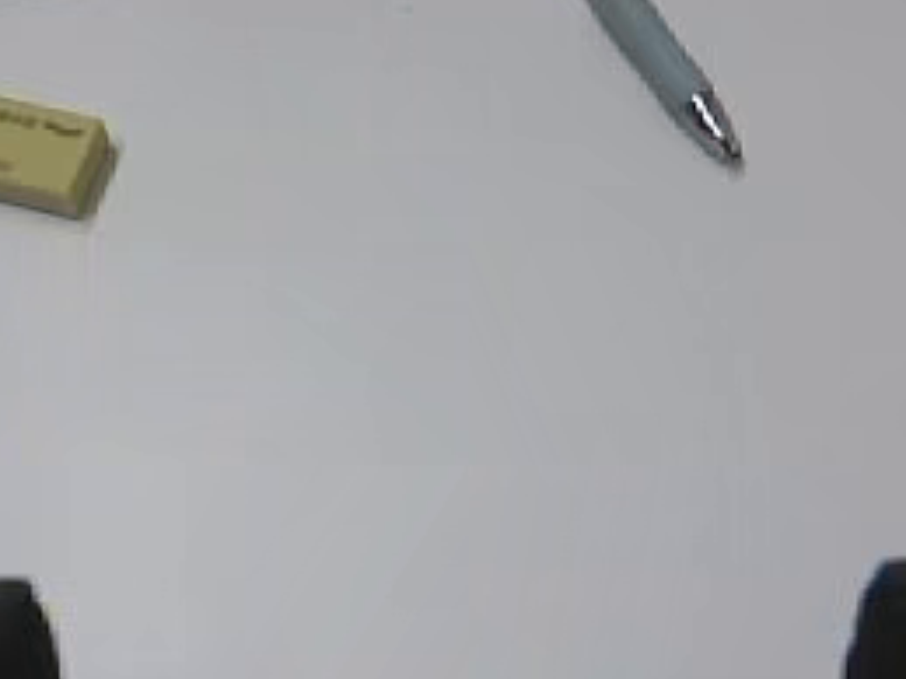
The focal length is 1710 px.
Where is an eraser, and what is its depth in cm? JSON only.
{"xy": [29, 155], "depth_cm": 38.2}
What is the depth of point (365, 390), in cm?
36.7
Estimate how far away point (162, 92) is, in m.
0.401
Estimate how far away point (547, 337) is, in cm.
37.1
